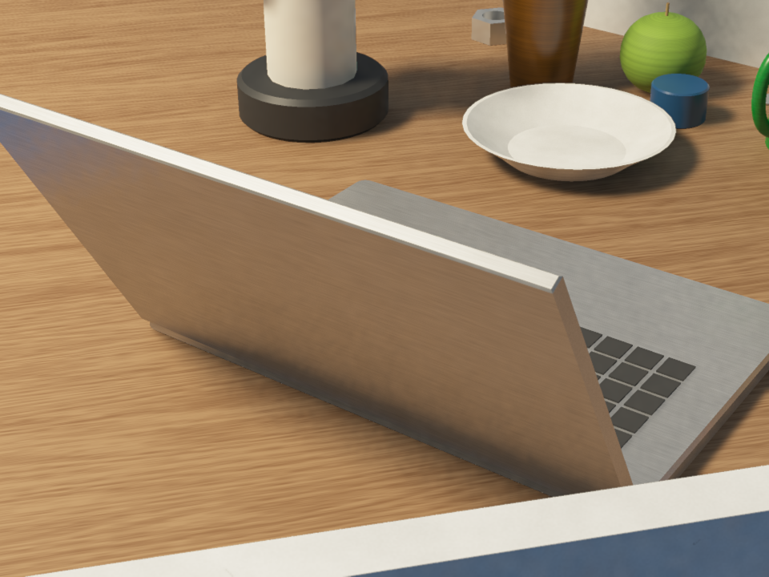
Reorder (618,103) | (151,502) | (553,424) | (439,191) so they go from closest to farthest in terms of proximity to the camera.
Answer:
1. (553,424)
2. (151,502)
3. (439,191)
4. (618,103)

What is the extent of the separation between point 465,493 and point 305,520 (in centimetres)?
8.0

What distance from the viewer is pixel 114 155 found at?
0.607m

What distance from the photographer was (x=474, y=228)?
88.4 cm

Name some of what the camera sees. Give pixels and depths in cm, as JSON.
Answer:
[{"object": "nut", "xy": [489, 26], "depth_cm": 119.7}, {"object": "laptop", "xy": [409, 308], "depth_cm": 57.0}]

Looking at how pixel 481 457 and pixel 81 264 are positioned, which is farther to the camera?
pixel 81 264

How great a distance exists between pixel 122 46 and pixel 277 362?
22.61 inches

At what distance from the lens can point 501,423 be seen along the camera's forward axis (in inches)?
24.58

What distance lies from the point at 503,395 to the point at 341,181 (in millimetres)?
407

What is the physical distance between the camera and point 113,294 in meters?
0.841

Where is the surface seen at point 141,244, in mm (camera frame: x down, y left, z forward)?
(-22, 123, 690)

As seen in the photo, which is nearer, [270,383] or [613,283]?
[270,383]

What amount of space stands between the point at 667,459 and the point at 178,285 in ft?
0.871

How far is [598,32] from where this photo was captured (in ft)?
4.039

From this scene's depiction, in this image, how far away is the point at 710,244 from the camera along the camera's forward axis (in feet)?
2.911

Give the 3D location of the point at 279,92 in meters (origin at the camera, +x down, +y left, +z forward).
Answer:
(-0.148, 0.079, 1.026)

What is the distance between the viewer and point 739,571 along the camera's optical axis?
41.7 cm

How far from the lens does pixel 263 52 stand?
1.197 metres
